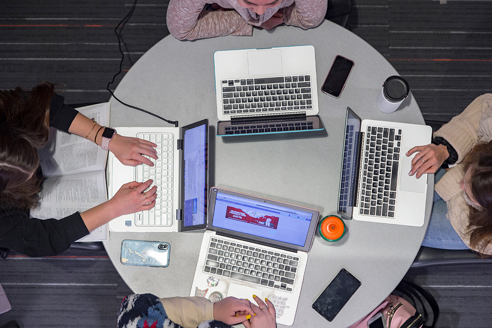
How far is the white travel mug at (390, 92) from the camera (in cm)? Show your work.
Opposite edges: (401, 77), (383, 112)
Physical size parallel to the image plane ≈ 15.2 cm
Size in pixels = √((401 − 383)² + (112 − 77)²) = 39 px
Focal length ≈ 360 px
Depth = focal length × physical size ÷ size in pixels = 360 × 15.2 ÷ 39 = 140.3 cm
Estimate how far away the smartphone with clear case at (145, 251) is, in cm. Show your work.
Opposite edges: (120, 251), (169, 255)
Physical size parallel to the image plane ≈ 19.5 cm
Size in pixels = √((169 − 120)² + (255 − 251)²) = 49 px
Depth = focal length × physical size ÷ size in pixels = 360 × 19.5 ÷ 49 = 143.3 cm
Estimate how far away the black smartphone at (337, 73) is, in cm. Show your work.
Opposite edges: (346, 58), (329, 95)
Physical size parallel to the image plane ≈ 16.7 cm
Size in pixels = √((346 − 329)² + (95 − 58)²) = 41 px
Depth = focal length × physical size ÷ size in pixels = 360 × 16.7 ÷ 41 = 146.6 cm
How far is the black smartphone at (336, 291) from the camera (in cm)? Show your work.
Opposite edges: (352, 275), (320, 314)
Physical size parallel to the image plane ≈ 19.6 cm
Size in pixels = √((352 − 320)² + (314 − 275)²) = 50 px
Depth = focal length × physical size ÷ size in pixels = 360 × 19.6 ÷ 50 = 141.1 cm
